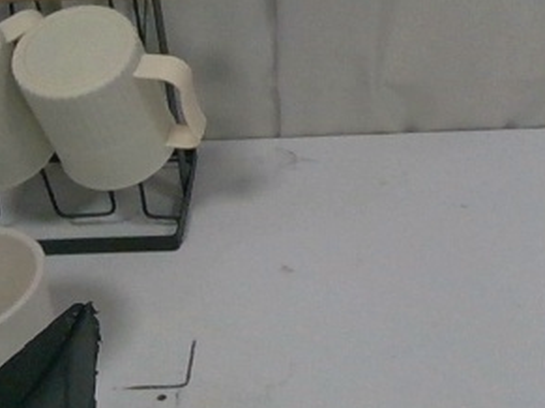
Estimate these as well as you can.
Not the length, the width: how wide is the cup at (x=92, y=85)? In centimetres, please. Digits only. -> 8.9
What distance is the cup at (x=92, y=85) from the camera at? In centimetres, please. Digits only. -> 42.4
